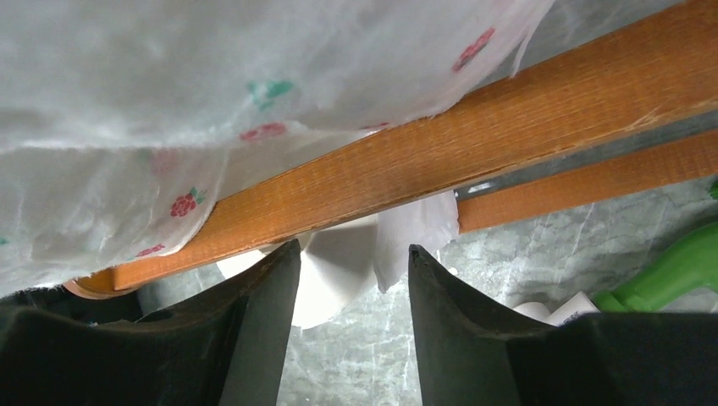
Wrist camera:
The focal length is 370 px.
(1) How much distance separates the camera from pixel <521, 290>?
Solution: ~24.3 cm
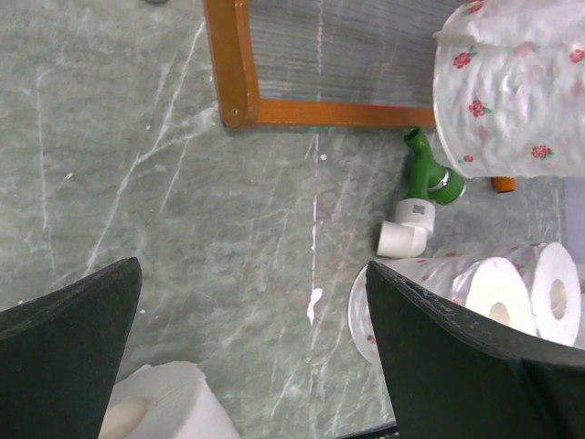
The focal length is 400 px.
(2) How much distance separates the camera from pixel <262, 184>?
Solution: ~32.6 cm
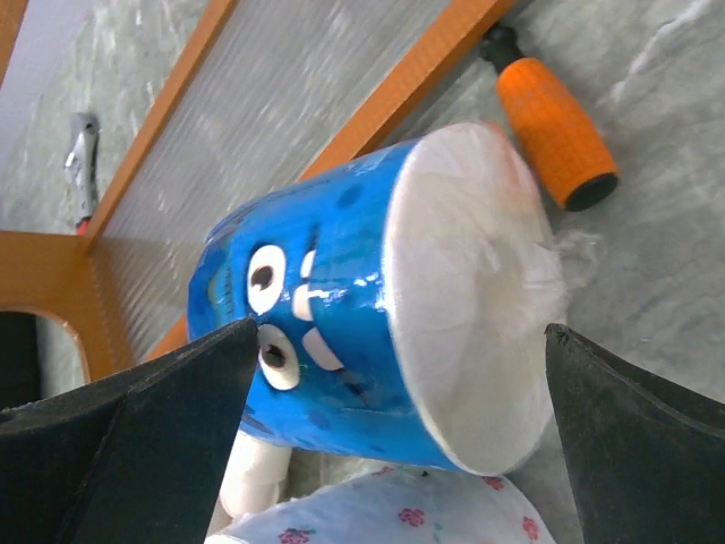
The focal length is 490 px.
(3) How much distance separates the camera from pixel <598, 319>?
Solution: ~18.6 cm
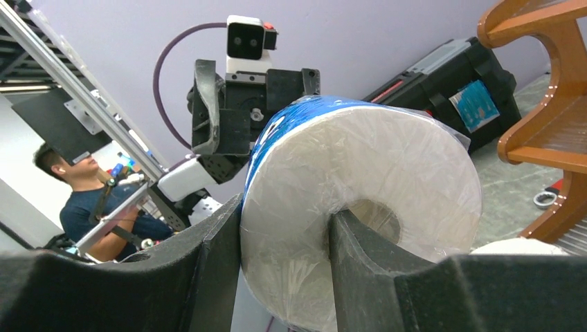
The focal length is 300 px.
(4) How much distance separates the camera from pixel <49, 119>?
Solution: ~85.2 cm
